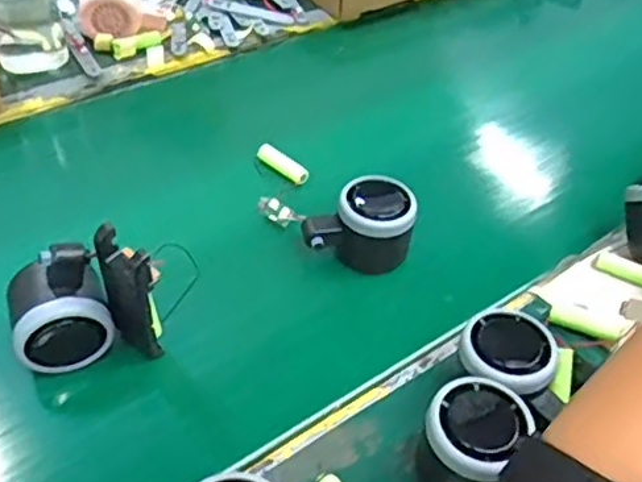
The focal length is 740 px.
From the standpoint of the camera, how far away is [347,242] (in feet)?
1.86

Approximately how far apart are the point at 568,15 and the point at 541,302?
2.588 ft

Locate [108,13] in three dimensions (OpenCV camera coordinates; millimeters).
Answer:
(-215, -231, 759)

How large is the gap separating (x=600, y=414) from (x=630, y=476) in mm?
30

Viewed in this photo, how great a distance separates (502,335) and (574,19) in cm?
89.3

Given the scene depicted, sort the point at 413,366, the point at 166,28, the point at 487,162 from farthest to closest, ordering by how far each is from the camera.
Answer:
1. the point at 487,162
2. the point at 166,28
3. the point at 413,366

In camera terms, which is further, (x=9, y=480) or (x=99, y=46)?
(x=99, y=46)

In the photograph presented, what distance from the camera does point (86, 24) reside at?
76.1 cm

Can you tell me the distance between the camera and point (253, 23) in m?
0.83

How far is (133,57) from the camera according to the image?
2.497ft

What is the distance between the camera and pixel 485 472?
0.38m

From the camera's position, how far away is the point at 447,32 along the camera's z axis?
108.4 centimetres

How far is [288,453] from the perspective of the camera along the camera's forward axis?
449 mm

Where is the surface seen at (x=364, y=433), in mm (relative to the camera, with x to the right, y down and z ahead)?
(27, 118, 452)

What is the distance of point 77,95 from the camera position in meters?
0.71

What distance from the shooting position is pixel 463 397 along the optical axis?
0.41m

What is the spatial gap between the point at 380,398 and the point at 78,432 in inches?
8.02

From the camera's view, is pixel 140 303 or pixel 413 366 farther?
pixel 413 366

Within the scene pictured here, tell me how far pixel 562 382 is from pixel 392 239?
16.9cm

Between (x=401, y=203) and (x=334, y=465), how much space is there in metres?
0.20

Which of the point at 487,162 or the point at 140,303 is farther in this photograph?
the point at 487,162

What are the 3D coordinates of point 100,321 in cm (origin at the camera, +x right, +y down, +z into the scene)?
(-13.8, 5.1, 47.5)

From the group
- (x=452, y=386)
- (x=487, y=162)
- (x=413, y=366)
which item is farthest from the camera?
(x=487, y=162)
